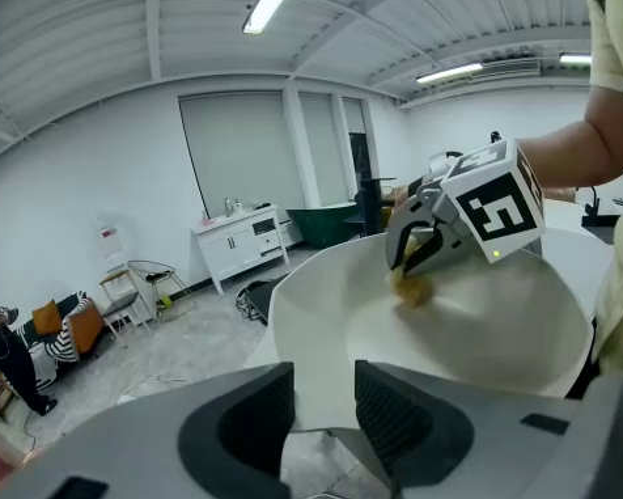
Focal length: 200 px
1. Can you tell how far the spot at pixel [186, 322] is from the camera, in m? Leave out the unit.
1.775
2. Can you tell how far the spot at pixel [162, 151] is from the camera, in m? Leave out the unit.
2.057
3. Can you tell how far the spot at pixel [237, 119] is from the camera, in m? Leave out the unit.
2.546
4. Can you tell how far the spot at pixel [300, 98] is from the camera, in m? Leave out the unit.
2.970
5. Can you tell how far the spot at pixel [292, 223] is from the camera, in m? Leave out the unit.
3.069
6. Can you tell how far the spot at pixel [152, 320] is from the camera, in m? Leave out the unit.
1.935
